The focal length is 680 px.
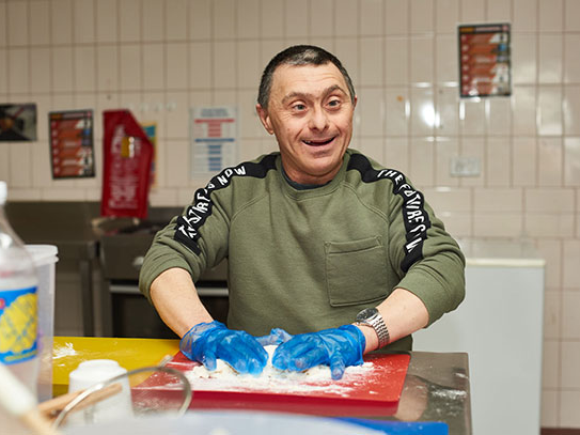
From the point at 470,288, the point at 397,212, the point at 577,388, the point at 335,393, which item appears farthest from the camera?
the point at 577,388

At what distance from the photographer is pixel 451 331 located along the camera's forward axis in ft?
8.09

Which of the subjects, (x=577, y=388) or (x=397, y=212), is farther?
(x=577, y=388)

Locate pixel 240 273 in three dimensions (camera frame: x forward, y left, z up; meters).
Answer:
(1.62, 0.12, -0.13)

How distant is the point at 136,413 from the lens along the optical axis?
91 cm

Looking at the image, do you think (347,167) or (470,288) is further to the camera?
(470,288)

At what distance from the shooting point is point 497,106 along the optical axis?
9.72 ft

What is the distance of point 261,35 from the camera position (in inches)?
121

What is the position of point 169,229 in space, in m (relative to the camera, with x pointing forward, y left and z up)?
(1.57, 0.28, -0.03)

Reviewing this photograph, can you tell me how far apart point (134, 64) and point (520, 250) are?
190cm

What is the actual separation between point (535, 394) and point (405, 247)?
128 centimetres

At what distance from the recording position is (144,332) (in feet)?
9.08

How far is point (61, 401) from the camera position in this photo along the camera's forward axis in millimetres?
766

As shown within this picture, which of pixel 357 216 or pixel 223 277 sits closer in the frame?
pixel 357 216

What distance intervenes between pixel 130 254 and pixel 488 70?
1.70m

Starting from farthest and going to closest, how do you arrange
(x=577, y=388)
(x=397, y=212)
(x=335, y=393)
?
1. (x=577, y=388)
2. (x=397, y=212)
3. (x=335, y=393)

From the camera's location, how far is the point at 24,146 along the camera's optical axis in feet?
10.8

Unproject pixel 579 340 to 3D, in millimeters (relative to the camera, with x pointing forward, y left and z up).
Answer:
(2944, -1249, -530)

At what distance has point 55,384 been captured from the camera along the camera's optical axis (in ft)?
3.54

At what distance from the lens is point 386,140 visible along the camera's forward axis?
9.91 feet

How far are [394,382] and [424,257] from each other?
40cm

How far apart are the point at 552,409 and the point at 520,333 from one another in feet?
2.40

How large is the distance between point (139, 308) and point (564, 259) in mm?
1814
